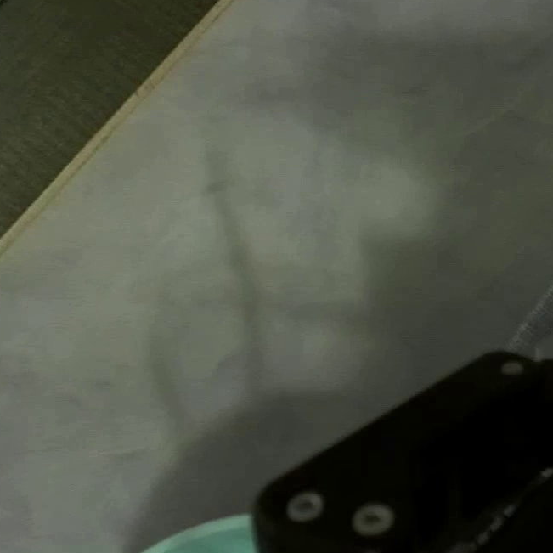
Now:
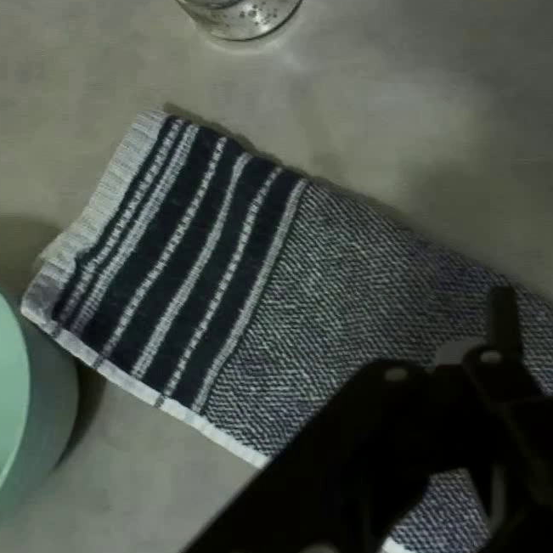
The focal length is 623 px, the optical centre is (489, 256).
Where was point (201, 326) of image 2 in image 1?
out of view
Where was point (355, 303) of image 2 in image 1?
out of view
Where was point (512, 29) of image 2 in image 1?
out of view
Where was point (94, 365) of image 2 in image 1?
out of view
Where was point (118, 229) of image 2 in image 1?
hidden
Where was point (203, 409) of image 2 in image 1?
out of view
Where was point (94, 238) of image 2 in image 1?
hidden
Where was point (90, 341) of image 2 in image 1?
out of view
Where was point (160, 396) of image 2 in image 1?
out of view
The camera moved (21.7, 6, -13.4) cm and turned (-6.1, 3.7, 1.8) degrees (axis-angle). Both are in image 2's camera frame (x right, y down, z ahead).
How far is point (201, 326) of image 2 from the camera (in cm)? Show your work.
Match in image 1: out of view, so can't triangulate
Estimated depth ≈ 35.2 cm
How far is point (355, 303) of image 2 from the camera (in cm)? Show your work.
Match in image 1: out of view, so can't triangulate
Estimated depth ≈ 35.0 cm
